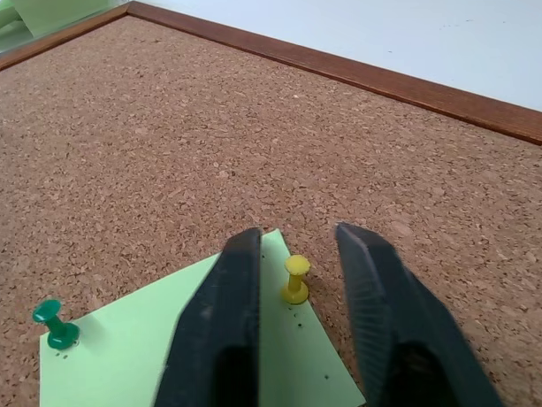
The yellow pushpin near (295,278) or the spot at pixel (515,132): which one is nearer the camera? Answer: yellow pushpin near (295,278)
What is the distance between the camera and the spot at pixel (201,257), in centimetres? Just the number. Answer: 11.0
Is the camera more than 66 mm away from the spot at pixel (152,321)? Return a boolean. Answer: true
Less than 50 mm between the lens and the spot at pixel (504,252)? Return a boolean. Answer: false
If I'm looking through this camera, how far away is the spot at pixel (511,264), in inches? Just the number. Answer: 3.9
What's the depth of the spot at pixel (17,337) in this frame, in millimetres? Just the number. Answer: 99
